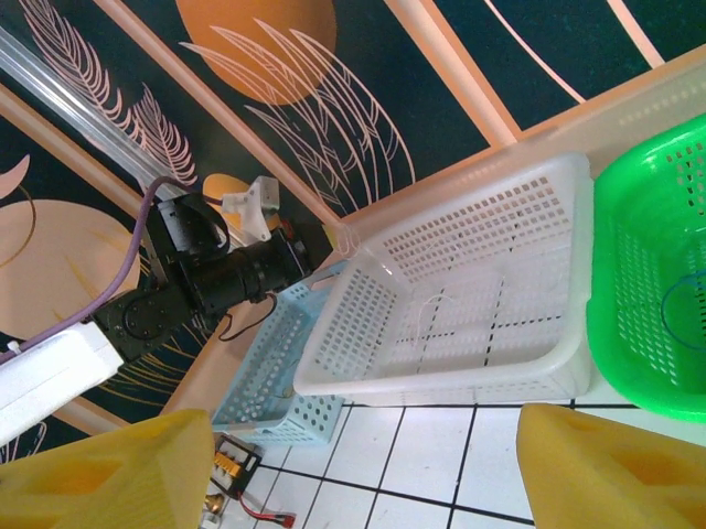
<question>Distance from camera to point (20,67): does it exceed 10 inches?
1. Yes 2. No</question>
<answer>1.</answer>
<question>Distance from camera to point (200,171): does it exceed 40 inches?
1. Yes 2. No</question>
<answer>2.</answer>
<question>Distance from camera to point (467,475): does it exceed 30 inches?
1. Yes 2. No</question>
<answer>2.</answer>
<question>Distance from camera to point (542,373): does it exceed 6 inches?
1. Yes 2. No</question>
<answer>1.</answer>
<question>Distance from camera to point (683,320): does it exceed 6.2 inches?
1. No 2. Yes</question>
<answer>2.</answer>
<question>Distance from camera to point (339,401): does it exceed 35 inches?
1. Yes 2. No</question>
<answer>2.</answer>
